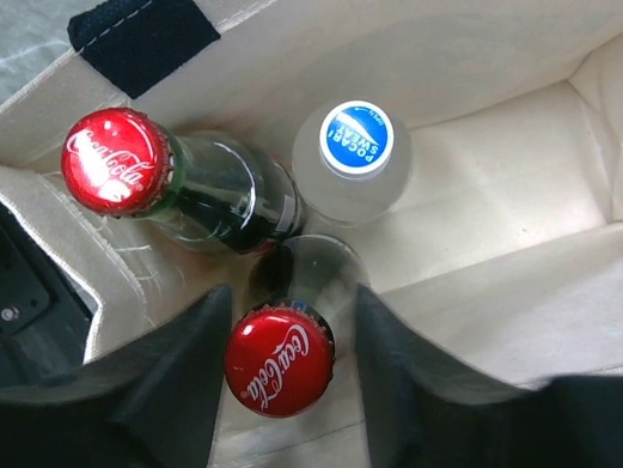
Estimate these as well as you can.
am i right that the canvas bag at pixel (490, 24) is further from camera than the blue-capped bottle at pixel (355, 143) yep
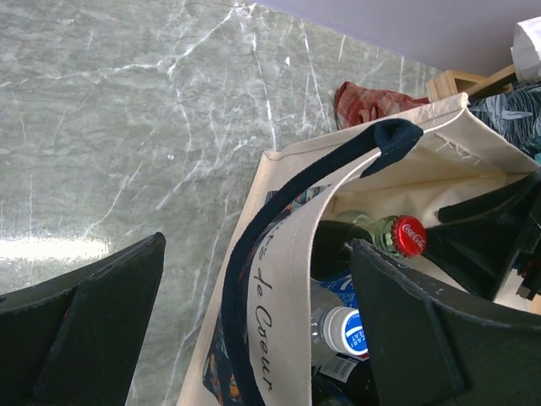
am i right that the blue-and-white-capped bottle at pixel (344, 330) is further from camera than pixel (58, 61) nope
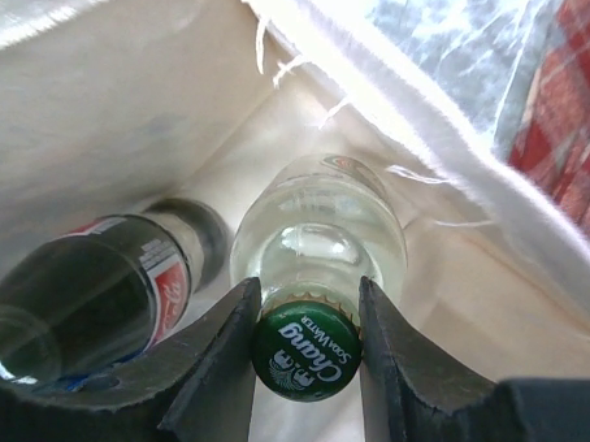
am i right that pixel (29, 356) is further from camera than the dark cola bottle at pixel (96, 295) nope
